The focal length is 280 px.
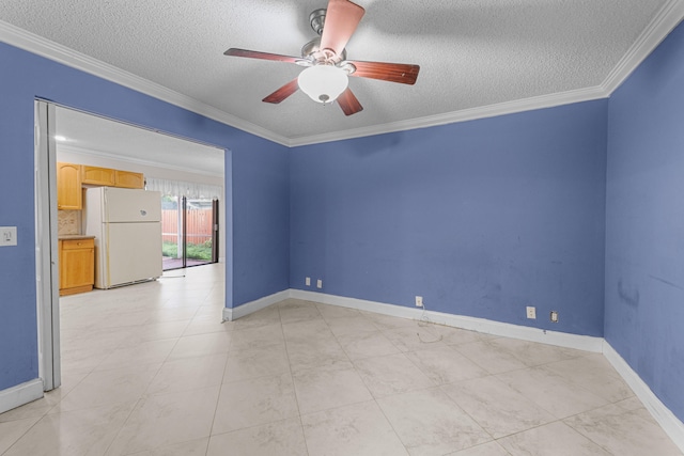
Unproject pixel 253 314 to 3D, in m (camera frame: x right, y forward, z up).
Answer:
(-1.10, 3.52, -1.08)

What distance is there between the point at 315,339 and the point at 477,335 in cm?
167

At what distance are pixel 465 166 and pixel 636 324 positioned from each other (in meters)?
1.89

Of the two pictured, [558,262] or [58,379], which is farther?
[558,262]

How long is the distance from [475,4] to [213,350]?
3201 mm

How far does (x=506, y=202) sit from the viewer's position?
2.90 m

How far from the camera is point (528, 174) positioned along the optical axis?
2.80 m

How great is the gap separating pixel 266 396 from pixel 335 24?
225cm

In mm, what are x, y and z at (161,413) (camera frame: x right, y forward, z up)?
(-1117, 1743, -1153)

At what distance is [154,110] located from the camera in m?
2.51

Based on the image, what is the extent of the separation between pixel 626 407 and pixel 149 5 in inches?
148

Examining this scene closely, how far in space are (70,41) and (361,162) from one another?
277 cm

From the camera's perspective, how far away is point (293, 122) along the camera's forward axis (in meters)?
3.38

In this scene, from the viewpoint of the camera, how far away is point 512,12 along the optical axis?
5.24ft

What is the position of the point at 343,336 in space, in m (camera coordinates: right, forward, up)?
(0.02, 2.89, -1.12)

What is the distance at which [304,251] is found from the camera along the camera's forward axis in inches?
162

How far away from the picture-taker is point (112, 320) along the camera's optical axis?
3281 mm

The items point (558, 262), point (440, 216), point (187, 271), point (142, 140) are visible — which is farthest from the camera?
point (187, 271)

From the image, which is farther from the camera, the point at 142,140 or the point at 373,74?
the point at 142,140

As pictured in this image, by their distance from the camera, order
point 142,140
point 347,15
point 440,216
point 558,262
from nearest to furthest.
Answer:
1. point 347,15
2. point 558,262
3. point 440,216
4. point 142,140

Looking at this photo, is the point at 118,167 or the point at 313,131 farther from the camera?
the point at 118,167

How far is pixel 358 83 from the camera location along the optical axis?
7.95 feet

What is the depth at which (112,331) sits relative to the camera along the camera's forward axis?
9.77ft
